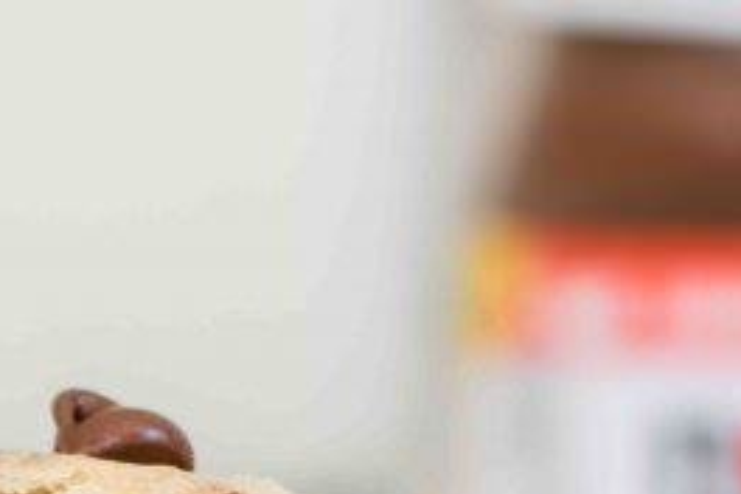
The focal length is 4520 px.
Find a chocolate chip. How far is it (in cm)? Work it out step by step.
Pixel: (116, 430)
Edge pixels: (51, 411), (192, 453)
Apparent size = sqrt((192 - 51)**2 + (453 - 411)**2) = 147 px
True size ~ 1.2 cm
Distance = focal length * true size / apparent size = 4520 * 1.2 / 147 = 36.9 cm
